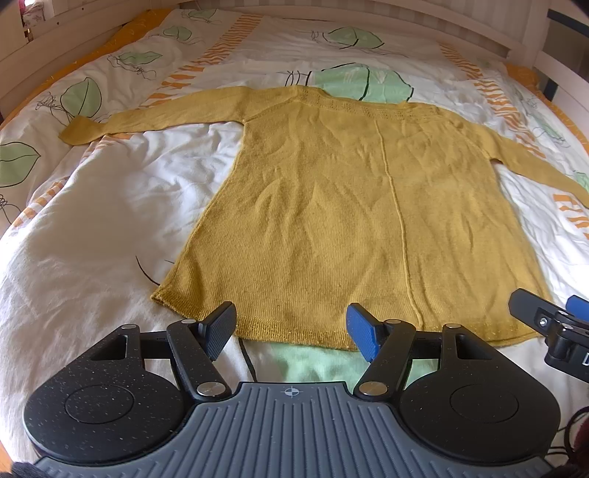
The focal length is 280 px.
Query: What is the depth value of the surface at (516, 246)? [millimeters] A rough figure will do. Just the number.
Result: 248
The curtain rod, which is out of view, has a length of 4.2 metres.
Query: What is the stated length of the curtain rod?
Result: The stated length of the curtain rod is 4.2 metres.
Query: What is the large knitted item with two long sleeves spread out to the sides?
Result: A sweater
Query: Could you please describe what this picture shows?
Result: A mustard yellow sweater is spread out on white bedding with leaf patterns, with a black and grey gripper in the foreground.
Query: Estimate how far from the lens the mustard yellow knitted sweater at (331, 205) is. [millimeters] A rough figure will do. Just the number.
Result: 289
Query: What's the length of the vector from the mustard yellow knitted sweater at (331, 205) to the surface at (139, 254)? [millimeters] A rough figure will do. Just the number.
Result: 203
Query: Please compare the surface at (120, 136) and the surface at (500, 225) and say which is nearer to the camera.
Result: surface at (500, 225)
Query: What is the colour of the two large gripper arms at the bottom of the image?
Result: The gripper arms are black.
